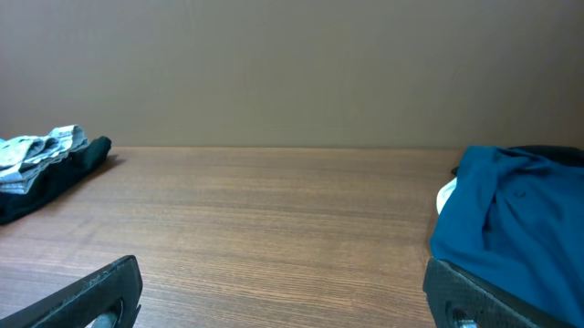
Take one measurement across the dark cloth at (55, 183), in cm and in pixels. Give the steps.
Real span: about 5.1 cm
Endpoints: (47, 167), (61, 193)
Apparent span = sqrt((61 - 47)^2 + (193 - 167)^2) = 30 px
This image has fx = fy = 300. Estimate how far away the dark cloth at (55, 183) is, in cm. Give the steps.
Depth = focal length * real span / apparent span = 300 * 5.1 / 30 = 51.0 cm
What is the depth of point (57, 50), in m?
0.638
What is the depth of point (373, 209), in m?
0.426
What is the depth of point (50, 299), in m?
0.064
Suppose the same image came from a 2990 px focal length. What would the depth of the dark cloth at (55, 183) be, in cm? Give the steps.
Depth = focal length * real span / apparent span = 2990 * 5.1 / 30 = 508.3 cm
